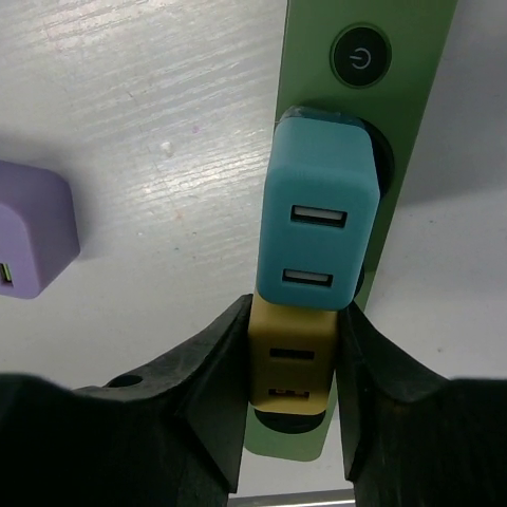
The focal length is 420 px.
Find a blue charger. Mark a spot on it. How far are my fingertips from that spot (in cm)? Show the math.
Where the fingertips would meet: at (294, 302), depth ≈ 14.9 cm
Blue charger: at (320, 192), depth ≈ 9.7 cm
Forward = object depth - fingertip depth = 9.7 - 14.9 = -5.2 cm
Right of the fingertips ≈ 0.8 cm
Down from the fingertips ≈ -3.2 cm
Distance = sqrt(forward^2 + right^2 + down^2) = sqrt((-5.2)^2 + 0.8^2 + (-3.2)^2) = 6.2 cm
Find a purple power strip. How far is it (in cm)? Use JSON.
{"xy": [20, 237], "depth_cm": 16.0}
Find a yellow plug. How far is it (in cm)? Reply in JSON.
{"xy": [285, 335], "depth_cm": 10.5}
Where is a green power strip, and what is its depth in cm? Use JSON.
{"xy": [360, 58], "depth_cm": 11.7}
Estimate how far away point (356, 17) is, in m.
0.11
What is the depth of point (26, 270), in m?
0.17
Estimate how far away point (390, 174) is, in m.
0.14
